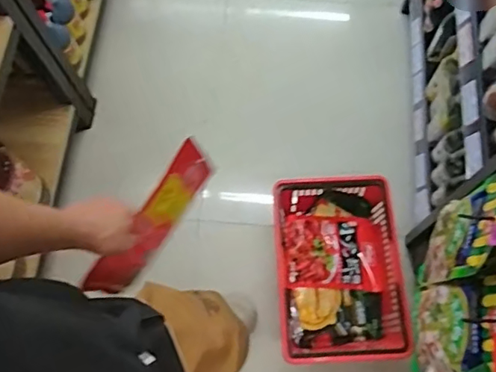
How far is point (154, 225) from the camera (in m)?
0.75
